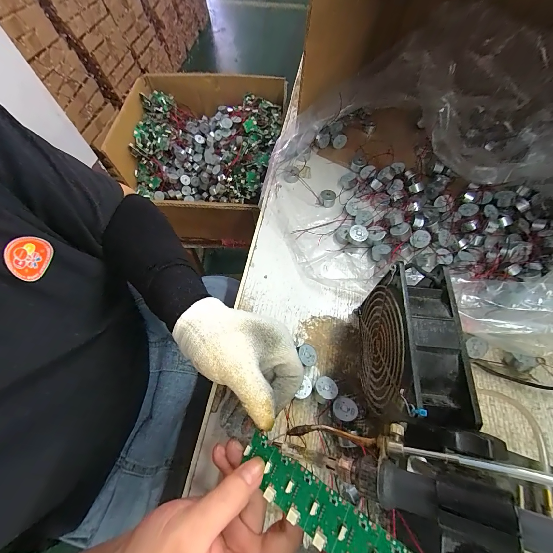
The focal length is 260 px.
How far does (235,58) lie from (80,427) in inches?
98.65

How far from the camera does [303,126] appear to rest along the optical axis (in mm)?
416

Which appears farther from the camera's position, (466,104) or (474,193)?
(466,104)

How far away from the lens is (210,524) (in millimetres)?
161

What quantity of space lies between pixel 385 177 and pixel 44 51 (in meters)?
1.294

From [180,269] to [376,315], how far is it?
0.664ft

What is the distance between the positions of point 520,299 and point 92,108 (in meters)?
1.540

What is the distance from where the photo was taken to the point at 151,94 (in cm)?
62.0

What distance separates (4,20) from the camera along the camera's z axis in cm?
80.4

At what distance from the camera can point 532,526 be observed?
11.0cm

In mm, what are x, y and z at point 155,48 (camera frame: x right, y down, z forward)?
(-681, -1280, 1439)

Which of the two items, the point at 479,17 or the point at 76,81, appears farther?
the point at 76,81

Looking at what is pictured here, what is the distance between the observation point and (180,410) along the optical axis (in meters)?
0.354

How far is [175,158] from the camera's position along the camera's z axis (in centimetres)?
61.7

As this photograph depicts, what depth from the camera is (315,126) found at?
421mm

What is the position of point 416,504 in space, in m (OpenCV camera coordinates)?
(0.072, 0.117, 0.132)

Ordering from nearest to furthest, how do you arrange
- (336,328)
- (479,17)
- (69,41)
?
(336,328)
(479,17)
(69,41)

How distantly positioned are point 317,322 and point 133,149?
1.875 ft

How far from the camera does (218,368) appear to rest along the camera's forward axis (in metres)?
0.197

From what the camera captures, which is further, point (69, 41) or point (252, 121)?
point (69, 41)

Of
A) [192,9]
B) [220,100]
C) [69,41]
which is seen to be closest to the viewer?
[220,100]

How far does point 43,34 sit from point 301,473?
4.877 feet

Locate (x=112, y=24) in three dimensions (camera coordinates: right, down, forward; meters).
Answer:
(-0.739, -1.133, 1.156)
